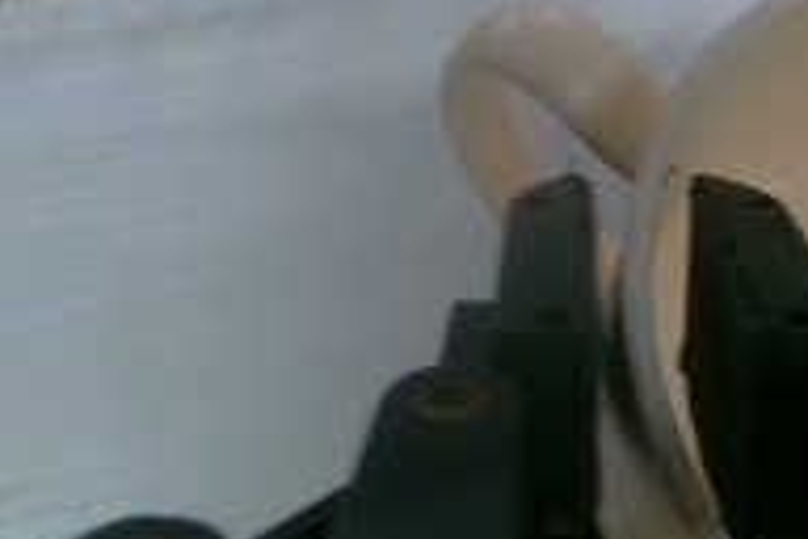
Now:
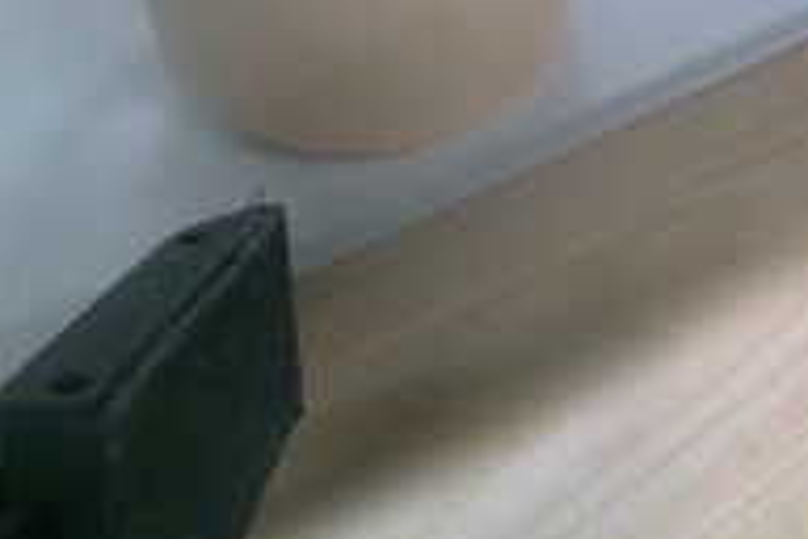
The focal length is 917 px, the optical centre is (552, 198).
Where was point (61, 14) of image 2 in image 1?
[455, 181]
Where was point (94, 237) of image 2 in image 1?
hidden
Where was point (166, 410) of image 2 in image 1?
on the gripper
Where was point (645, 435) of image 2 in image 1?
out of view
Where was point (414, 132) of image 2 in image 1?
hidden
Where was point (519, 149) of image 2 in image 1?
out of view
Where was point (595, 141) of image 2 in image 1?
out of view
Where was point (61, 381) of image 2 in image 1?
on the gripper
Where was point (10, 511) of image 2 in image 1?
on the gripper
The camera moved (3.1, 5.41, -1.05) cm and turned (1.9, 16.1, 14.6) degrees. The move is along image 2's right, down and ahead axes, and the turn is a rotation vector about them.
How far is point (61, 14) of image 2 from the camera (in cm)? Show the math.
In image 1: (455, 181)
Lens distortion: small
With the camera's turn undone = (455, 181) rotated by (-1.9, -16.1, -14.6) degrees = (185, 272)
Parallax in y = 272 − 14 = 258 px
Pixels from centre = 272 − 198 = 74 px
Depth = (focal length × move down − pixels from centre × move ahead) / parallax = (917 × 5.41 − 74 × (-1.05)) / 258 = (4960.97 − (-77.7)) / 258 = 5038.67 / 258 = 19.5 cm
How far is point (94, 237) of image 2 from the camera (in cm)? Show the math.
In image 1: hidden, so can't triangulate
Depth by eye ≈ 16.5 cm
